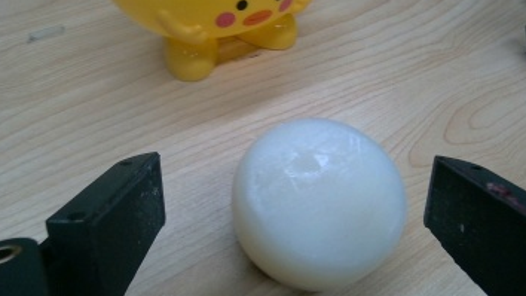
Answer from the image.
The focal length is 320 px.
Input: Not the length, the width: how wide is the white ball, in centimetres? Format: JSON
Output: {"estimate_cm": 6.2}
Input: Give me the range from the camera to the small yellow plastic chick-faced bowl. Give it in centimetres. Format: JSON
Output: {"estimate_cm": 14.6}
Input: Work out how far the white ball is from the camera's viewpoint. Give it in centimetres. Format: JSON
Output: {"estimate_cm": 10.9}
